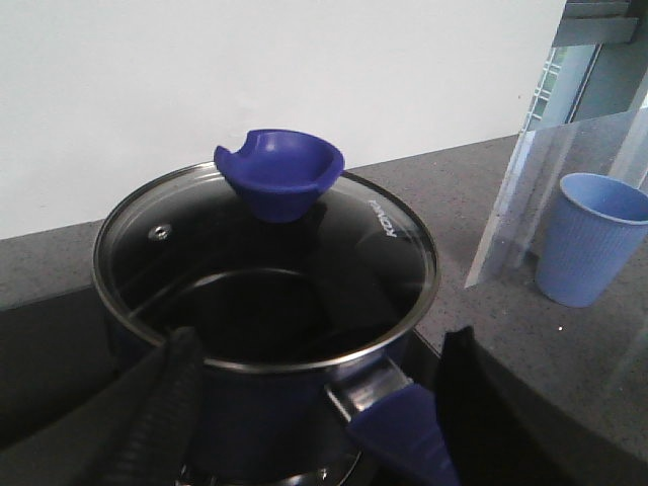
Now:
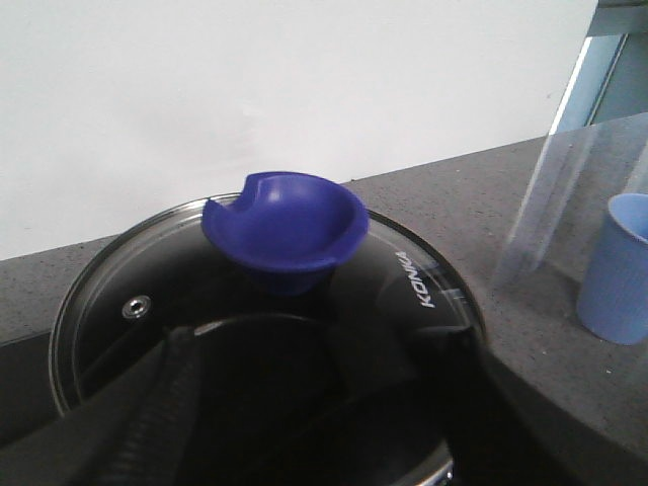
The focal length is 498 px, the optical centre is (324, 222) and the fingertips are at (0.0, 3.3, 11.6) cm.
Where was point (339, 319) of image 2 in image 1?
[321, 246]
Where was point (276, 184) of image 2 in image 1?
[272, 138]
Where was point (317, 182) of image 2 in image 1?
[305, 138]
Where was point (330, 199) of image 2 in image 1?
[315, 150]
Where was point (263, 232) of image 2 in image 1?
[262, 172]
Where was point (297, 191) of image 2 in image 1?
[289, 144]
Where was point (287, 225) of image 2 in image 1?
[281, 169]
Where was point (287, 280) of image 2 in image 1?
[281, 202]
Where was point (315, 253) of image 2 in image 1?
[303, 182]
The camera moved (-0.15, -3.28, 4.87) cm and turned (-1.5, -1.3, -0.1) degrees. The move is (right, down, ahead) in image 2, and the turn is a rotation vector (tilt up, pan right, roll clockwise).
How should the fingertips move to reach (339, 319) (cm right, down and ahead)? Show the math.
Match in image 1: (321, 246)
Lens distortion: small
Corrected for the turn = (321, 246) rotated by (1.5, 1.3, 0.1) degrees = (332, 233)
Parallax in y = 233 − 319 = -86 px
Pixels from centre = 233 − 222 = 11 px
Depth = (focal length × move down − pixels from centre × move ahead) ÷ parallax = (498 × (-3.28) − 11 × 4.87) ÷ (-86) = (-1633.44 − 53.57) ÷ (-86) = -1687.01 ÷ (-86) = 19.6 cm
Right of the camera = (x − centre x) × depth ÷ focal length = (339 − 324) × 19.6 ÷ 498 = 0.6 cm
Down from the camera = (y − centre y) × depth ÷ focal length = (319 − 222) × 19.6 ÷ 498 = 3.8 cm
From the fingertips = (right, down, depth) − fingertips = (0.6, 3.8, 19.6) − (0.0, 3.3, 11.6) = (0.6, 0.5, 8.0) cm
If I closed now, would that point be between the fingertips? no
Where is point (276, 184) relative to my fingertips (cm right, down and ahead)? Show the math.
Match in image 1: (272, 138)
Lens distortion: small
Corrected for the turn = (272, 138) rotated by (1.5, 1.3, 0.1) degrees = (283, 125)
Parallax in y = 125 − 184 = -59 px
Pixels from centre = 125 − 222 = -97 px
Depth = (focal length × move down − pixels from centre × move ahead) ÷ parallax = (498 × (-3.28) − (-97) × 4.87) ÷ (-59) = (-1633.44 − (-472.39)) ÷ (-59) = -1161.05 ÷ (-59) = 19.7 cm
Right of the camera = (x − centre x) × depth ÷ focal length = (276 − 324) × 19.7 ÷ 498 = -1.9 cm
Down from the camera = (y − centre y) × depth ÷ focal length = (184 − 222) × 19.7 ÷ 498 = -1.5 cm
From the fingertips = (right, down, depth) − fingertips = (-1.9, -1.5, 19.7) − (0.0, 3.3, 11.6) = (-1.9, -4.8, 8.1) cm
If I closed now, would that point be between the fingertips? no
